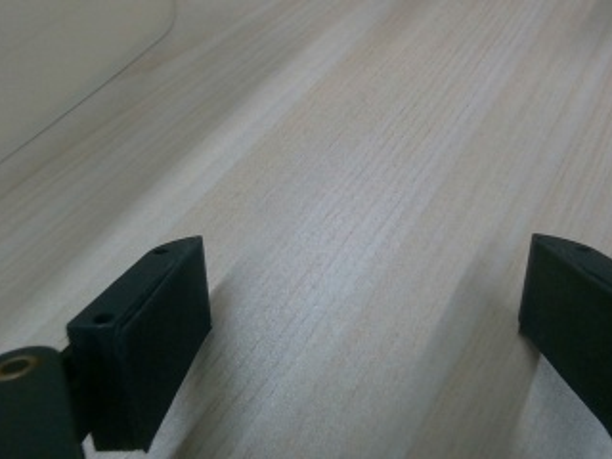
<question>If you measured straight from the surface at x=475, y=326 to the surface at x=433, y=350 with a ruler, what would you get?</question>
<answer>1.3 centimetres</answer>
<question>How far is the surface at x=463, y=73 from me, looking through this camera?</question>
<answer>14.7 centimetres</answer>
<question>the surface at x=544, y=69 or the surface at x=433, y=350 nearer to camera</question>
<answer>the surface at x=433, y=350</answer>
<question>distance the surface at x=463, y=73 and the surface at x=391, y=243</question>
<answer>7.7 centimetres</answer>
